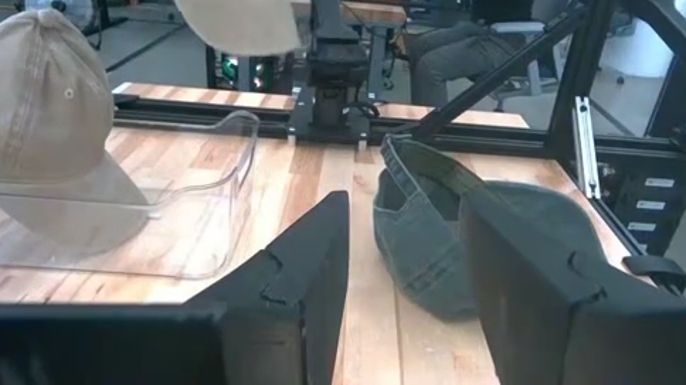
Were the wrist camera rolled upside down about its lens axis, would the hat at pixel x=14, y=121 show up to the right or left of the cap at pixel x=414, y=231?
right
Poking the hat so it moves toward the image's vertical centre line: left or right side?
left
